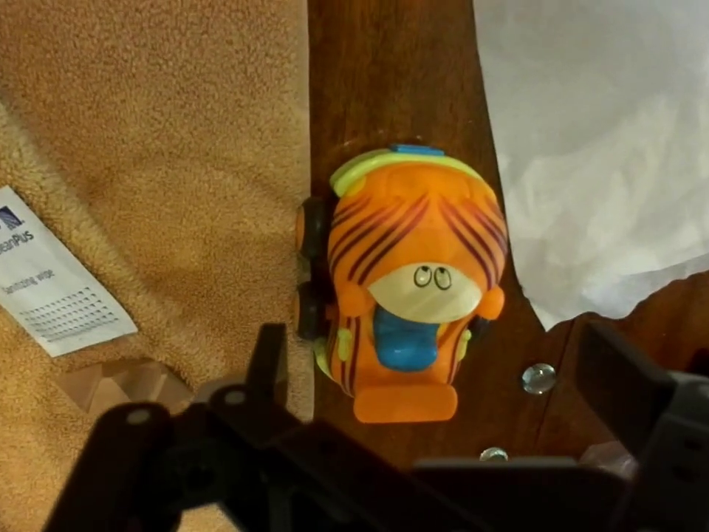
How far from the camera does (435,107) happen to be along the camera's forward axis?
0.250 m

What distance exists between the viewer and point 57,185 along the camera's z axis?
21.6 cm

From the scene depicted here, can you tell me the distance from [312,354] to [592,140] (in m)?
0.176

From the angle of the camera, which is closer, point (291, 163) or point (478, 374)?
point (291, 163)

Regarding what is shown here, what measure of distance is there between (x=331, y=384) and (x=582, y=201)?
0.540ft

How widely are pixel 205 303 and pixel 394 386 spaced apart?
0.343 ft

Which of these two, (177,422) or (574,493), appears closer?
(574,493)

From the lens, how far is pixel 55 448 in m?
0.285

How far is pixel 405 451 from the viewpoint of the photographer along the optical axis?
33.6 cm

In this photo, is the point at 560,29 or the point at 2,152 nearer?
the point at 2,152

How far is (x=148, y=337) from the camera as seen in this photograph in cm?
25.2

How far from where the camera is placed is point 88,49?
0.216 meters

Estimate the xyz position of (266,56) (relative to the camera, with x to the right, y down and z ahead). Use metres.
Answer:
(-0.037, -0.088, 0.228)

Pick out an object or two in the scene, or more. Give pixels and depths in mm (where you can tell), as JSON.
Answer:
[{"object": "desk", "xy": [395, 74], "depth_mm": 243}, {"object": "orange toy car", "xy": [416, 295], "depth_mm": 211}, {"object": "faceted block", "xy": [126, 384], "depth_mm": 255}, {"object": "glass gem", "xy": [538, 377]}]

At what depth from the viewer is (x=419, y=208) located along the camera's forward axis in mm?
212

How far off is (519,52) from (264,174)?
12.6cm

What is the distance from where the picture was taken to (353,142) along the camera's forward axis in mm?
251

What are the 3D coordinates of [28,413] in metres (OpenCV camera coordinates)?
(-0.169, 0.077, 0.274)
